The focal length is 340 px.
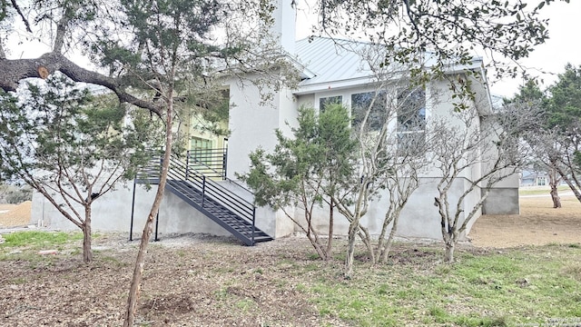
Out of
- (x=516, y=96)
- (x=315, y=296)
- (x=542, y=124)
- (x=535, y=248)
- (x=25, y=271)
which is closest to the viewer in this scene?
(x=315, y=296)

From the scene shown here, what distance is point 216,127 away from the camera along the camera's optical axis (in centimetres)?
713

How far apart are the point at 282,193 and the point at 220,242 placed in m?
3.65

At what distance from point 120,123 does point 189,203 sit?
3.31m

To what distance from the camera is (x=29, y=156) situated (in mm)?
6637

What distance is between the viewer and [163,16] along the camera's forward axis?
4371 millimetres

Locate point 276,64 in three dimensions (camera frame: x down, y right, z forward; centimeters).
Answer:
(-217, -31, 751)

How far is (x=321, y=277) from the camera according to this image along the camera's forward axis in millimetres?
5570

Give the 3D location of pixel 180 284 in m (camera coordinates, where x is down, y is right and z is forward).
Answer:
(1.86, -1.69, 5.24)

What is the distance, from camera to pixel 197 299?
457 cm

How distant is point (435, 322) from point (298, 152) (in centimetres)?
370

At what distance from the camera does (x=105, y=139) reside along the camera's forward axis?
276 inches

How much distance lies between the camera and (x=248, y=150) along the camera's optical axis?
423 inches

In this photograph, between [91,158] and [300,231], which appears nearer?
[91,158]

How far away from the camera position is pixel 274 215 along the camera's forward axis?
1002 cm

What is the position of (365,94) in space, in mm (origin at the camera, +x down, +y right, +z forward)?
(-2083, 2246, 10234)

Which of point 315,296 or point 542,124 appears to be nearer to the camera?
point 315,296

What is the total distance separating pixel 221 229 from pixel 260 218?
1405 millimetres

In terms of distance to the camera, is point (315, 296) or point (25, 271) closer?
point (315, 296)

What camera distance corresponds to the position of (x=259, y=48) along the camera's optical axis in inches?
276

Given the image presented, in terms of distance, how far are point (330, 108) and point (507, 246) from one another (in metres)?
5.72

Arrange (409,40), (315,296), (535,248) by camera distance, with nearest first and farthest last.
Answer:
(409,40)
(315,296)
(535,248)

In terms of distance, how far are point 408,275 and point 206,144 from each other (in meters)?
11.5
